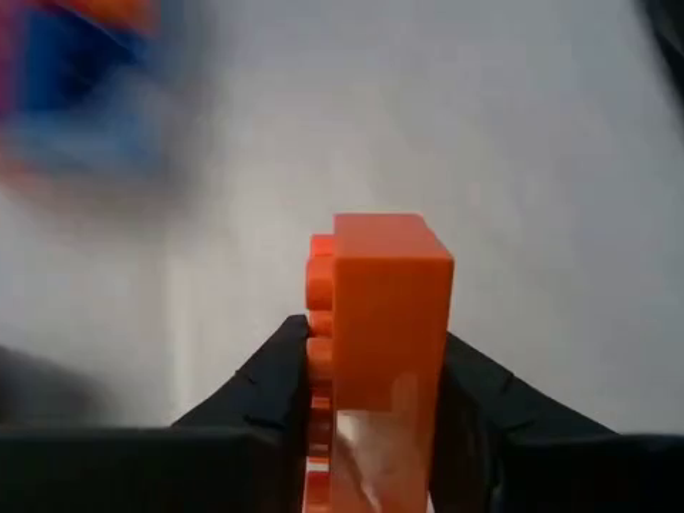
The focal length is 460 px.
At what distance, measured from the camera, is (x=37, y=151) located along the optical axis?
25.2 cm

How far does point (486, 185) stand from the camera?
0.268 m

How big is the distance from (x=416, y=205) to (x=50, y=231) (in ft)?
0.698

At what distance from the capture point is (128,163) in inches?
10.54

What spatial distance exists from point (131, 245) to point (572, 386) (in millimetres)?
246

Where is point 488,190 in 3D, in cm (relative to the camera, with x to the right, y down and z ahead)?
(8.1, -3.7, 26.7)

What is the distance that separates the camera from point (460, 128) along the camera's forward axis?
0.278m

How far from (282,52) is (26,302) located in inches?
8.45

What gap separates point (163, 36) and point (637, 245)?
1.011 ft

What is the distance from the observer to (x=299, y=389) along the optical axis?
2.88 inches

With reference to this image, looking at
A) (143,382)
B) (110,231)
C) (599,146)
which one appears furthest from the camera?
(599,146)

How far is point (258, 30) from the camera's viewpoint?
29.6cm

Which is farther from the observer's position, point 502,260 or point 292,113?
point 292,113

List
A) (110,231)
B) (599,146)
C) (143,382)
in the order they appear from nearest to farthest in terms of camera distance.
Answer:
1. (143,382)
2. (110,231)
3. (599,146)

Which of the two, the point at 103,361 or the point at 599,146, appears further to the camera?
the point at 599,146

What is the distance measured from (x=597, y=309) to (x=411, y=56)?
0.181 metres

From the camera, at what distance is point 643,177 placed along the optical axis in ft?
0.890

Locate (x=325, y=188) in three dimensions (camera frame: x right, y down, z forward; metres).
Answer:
(-0.010, -0.039, 0.266)

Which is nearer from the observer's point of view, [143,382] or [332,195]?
[143,382]

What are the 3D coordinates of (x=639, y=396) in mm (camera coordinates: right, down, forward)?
(147, 70, 240)

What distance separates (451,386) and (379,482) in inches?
0.90

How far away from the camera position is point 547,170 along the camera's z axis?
0.891 ft

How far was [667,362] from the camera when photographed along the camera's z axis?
0.802ft
